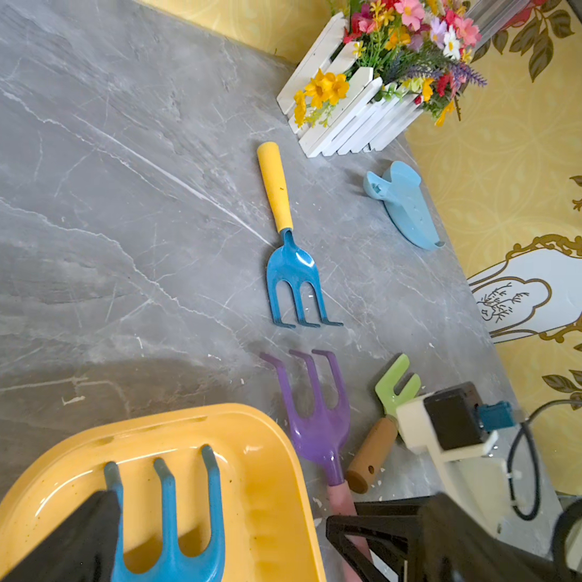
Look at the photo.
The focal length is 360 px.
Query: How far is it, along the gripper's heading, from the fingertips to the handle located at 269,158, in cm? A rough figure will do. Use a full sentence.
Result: The forward offset of the handle located at 269,158 from the gripper's fingertips along the gripper's pointing direction is 37 cm.
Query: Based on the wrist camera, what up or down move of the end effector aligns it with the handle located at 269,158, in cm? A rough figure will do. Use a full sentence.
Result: To line the gripper up with the handle located at 269,158 in its own frame, it must move 5 cm up.
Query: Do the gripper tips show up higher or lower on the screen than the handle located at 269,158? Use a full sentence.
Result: The gripper tips are lower in the photo.
